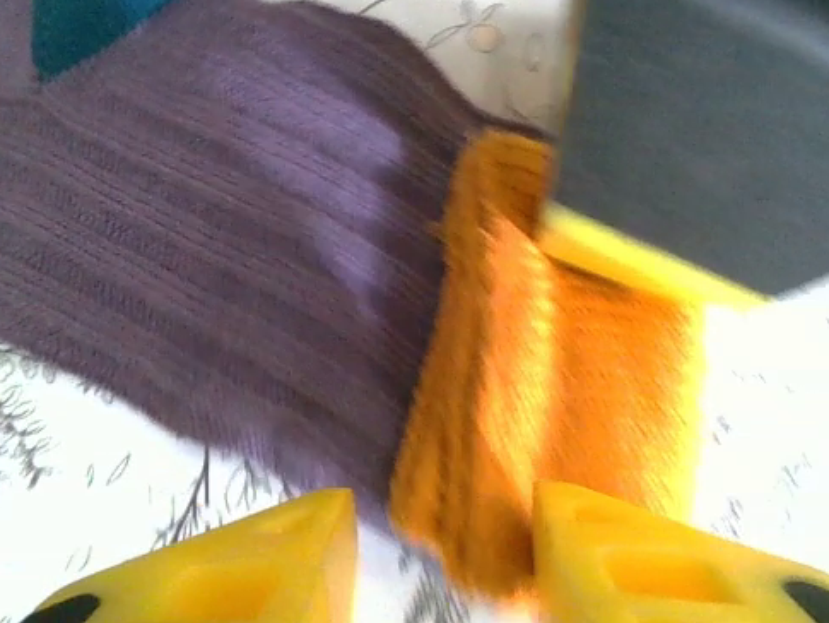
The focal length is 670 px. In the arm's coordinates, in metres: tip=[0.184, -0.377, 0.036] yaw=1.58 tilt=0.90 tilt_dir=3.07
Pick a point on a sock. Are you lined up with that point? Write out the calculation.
Sock: pixel (564, 375)
Going straight down, the gripper lands at: (437, 522)
Error right in the image: about 0.019 m
Error up in the image: about 0.021 m
Image right, in the arm's axes = (cos(yaw), sin(yaw)) = (cos(1.58), sin(1.58)) = (-0.009, 1.000)
Image up, in the arm's axes = (-sin(yaw), cos(yaw)) = (-1.000, -0.009)
Move = error right * image right + error up * image up = 0.019 * (-0.009, 1.000) + 0.021 * (-1.000, -0.009) = (-0.021, 0.019) m
Target = tip + move = (0.184, -0.377) + (-0.021, 0.019) = (0.163, -0.358) m
Distance to move = sqrt((-0.021)^2 + 0.019^2) = 0.028 m
Lined up (within 0.02 m)? 0.028 >= 0.02, so no
